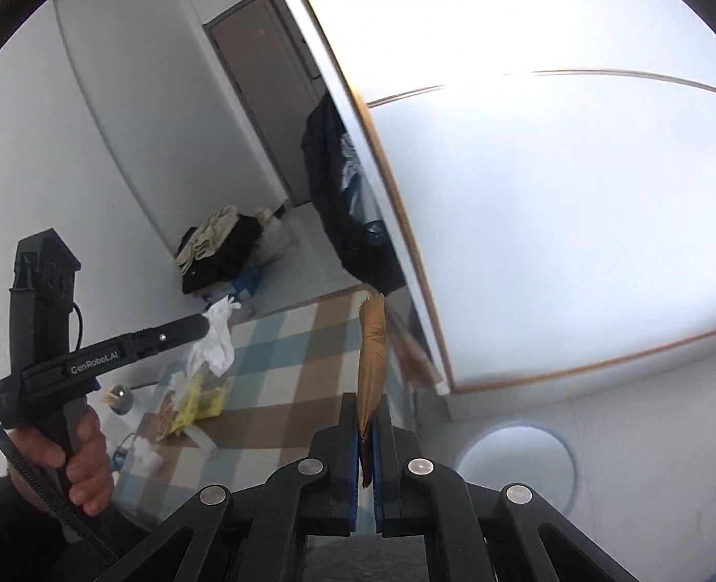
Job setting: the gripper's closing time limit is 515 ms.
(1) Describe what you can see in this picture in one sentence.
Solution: A gripper holds a brown wrapper in a room with a checked cloth-covered table, while a person's hand on the left holds another gripper device with something white and crumpled at its tip.
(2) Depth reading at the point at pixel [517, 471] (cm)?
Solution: 47.7 centimetres
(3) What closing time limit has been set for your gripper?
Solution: The closing time limit is 515 ms.
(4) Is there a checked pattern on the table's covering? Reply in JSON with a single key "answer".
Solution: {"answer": "yes"}
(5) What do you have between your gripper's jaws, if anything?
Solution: A brown wrapper
